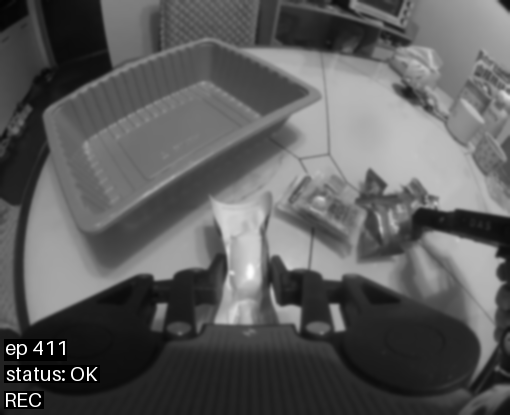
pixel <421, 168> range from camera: 31 cm
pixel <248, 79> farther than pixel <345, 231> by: 9 cm
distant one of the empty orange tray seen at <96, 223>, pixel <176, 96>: pixel <176, 96>
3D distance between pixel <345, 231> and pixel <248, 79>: 23 cm
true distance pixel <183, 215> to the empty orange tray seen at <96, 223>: 10 cm
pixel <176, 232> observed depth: 21 cm
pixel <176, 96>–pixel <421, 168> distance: 40 cm
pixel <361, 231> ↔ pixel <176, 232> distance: 18 cm
